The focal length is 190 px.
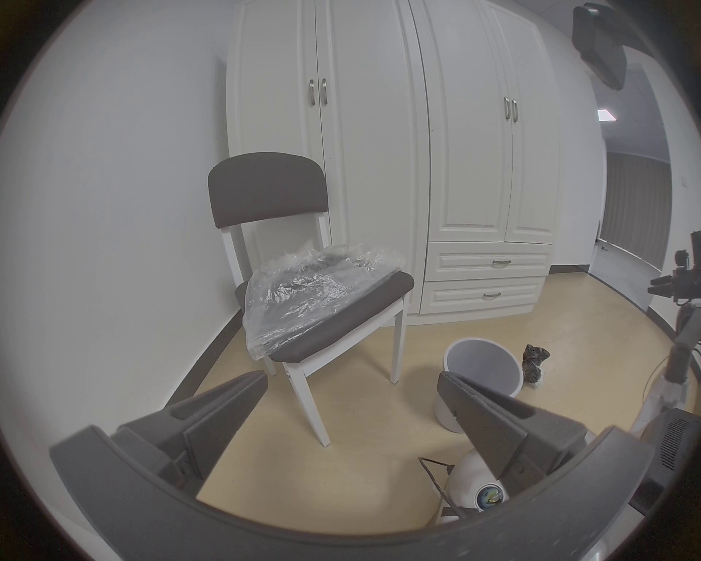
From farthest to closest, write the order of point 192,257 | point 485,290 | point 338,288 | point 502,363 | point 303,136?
point 485,290 > point 192,257 > point 303,136 > point 502,363 > point 338,288

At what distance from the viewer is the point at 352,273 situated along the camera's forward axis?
409mm

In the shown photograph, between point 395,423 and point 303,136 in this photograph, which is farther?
point 303,136

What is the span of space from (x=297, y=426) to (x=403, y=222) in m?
0.833

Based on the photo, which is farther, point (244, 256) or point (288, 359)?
point (244, 256)

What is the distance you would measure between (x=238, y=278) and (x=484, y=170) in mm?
990

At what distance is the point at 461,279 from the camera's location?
0.812 metres

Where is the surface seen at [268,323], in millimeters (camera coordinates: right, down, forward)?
(-131, 67, 287)

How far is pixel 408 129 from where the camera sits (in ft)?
1.844

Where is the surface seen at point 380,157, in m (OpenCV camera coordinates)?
(0.111, -0.455, 0.616)

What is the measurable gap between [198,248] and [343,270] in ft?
2.462

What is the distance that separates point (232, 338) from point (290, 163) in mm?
918

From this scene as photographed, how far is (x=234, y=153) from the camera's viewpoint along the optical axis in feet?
2.001

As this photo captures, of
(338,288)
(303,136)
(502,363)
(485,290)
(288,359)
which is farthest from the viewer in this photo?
(485,290)

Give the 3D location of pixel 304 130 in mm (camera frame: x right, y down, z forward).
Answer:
(-170, -559, 577)

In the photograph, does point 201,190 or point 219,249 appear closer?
point 201,190

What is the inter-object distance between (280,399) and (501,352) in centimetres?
76.2

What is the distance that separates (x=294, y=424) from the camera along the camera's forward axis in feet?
1.712

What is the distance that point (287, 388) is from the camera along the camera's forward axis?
0.653 m

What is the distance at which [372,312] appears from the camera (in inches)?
14.36

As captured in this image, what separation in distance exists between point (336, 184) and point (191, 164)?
26.73 inches

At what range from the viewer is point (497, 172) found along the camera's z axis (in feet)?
1.955

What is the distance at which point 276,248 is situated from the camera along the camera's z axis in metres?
0.785
